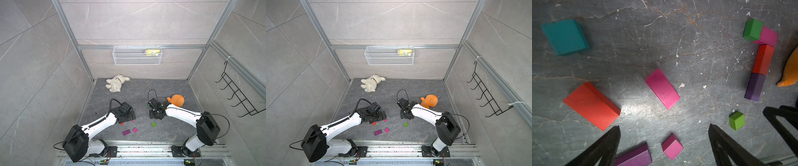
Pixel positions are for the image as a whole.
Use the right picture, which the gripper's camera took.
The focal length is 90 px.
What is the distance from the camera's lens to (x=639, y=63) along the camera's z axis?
14.3 centimetres

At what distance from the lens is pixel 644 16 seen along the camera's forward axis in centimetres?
13.4

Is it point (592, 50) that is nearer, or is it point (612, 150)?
point (612, 150)

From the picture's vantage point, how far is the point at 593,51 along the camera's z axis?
0.405 feet

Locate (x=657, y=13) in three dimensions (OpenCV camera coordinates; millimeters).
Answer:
(-10, -92, 139)

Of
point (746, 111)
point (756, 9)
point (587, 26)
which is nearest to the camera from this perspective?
point (587, 26)

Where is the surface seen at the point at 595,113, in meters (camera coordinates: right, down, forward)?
(-0.092, 0.042, 0.123)

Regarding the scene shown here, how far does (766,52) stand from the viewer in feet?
0.670

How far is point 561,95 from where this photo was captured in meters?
0.121

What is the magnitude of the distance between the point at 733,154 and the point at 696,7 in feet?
0.608

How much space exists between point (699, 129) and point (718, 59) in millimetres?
143

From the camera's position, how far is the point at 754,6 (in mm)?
192

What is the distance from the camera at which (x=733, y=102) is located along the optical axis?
0.723 feet

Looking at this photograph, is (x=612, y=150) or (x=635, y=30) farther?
(x=635, y=30)

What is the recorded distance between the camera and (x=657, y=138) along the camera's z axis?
17.4cm

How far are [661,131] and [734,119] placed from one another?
17.0cm

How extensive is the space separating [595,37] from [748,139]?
1.355 feet
